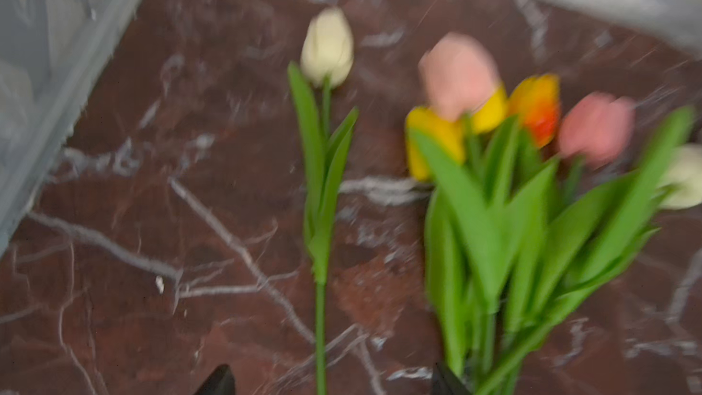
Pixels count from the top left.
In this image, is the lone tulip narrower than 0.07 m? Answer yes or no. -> Yes
